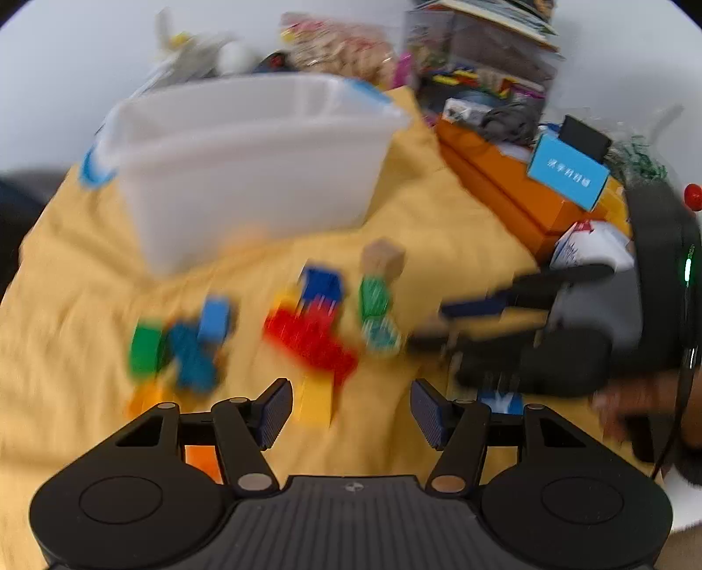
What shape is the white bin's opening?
Roughly rectangular
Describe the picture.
Colorful blocks lie scattered on a yellowish cloth near a white plastic bin, with black gripper jaws in the foreground, another black device at the right and assorted clutter behind.
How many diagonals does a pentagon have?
Five diagonals
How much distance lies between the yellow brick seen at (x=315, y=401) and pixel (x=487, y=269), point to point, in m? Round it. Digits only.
0.23
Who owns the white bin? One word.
Can't tell from the photo.
